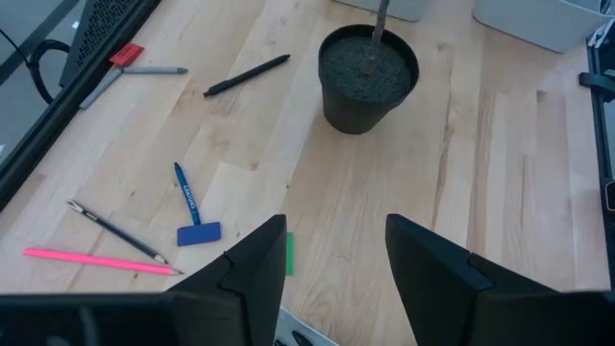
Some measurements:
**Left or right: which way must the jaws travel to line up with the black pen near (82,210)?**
left

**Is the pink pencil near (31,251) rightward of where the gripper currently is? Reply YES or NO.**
NO

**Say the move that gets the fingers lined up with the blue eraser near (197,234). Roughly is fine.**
left: 6 in and down: 5 in

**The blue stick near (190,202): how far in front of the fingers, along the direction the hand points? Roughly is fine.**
10 in

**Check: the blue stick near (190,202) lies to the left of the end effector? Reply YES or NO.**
YES

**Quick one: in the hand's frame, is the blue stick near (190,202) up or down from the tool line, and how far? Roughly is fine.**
down: 4 in

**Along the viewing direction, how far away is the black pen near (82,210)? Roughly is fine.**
14 in

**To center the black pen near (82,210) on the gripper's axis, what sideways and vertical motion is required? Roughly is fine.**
left: 11 in and down: 4 in

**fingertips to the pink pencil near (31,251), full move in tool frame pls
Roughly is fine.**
left: 12 in, down: 5 in and forward: 8 in

